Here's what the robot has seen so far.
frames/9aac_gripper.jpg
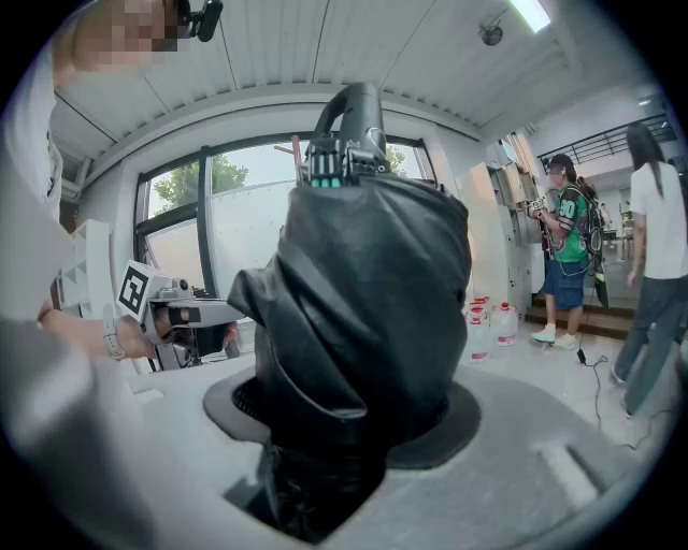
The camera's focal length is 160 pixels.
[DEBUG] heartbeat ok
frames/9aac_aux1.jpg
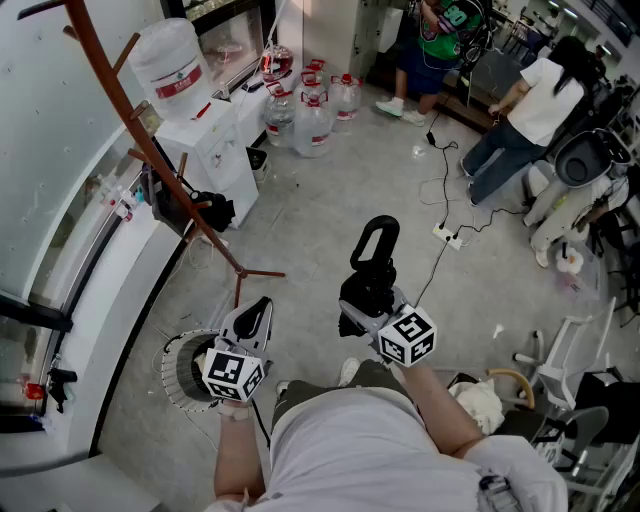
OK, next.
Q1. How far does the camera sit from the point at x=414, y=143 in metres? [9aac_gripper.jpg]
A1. About 1.74m from the camera.

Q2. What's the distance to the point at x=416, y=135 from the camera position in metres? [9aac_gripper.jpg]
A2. Approximately 1.63m.

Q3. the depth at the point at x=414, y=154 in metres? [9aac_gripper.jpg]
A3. It's about 1.81m away.

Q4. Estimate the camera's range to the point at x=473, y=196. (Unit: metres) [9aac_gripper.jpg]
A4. Roughly 1.33m from the viewpoint.

